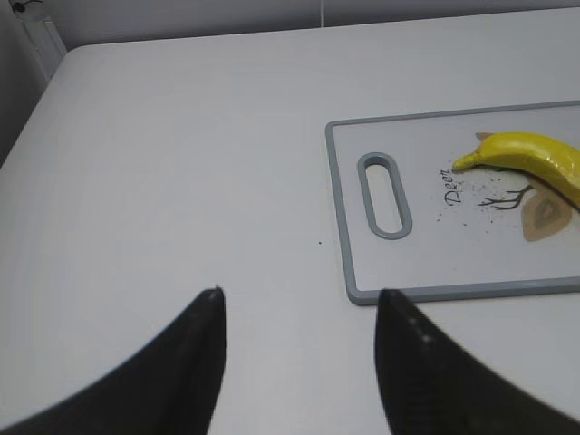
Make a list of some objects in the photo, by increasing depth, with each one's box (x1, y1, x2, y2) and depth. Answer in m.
- white cutting board: [327, 102, 580, 304]; 0.390 m
- yellow banana: [453, 132, 580, 207]; 0.405 m

